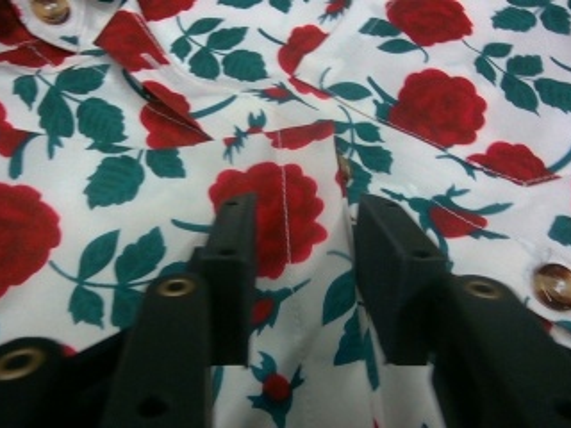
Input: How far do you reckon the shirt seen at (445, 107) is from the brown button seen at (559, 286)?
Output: 0.07 m
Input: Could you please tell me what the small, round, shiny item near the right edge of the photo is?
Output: It is a button on the garment.
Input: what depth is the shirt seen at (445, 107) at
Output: 0.14 m
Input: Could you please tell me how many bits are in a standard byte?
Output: Eight bits
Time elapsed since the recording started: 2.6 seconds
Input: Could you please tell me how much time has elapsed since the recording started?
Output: 2.6 seconds have elapsed since the recording started.
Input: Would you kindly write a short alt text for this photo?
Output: A robot gripper's two dark fingers reach over a white garment printed with red roses and green leaves.
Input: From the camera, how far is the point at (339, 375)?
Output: 0.09 m
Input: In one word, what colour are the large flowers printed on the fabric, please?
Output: Red
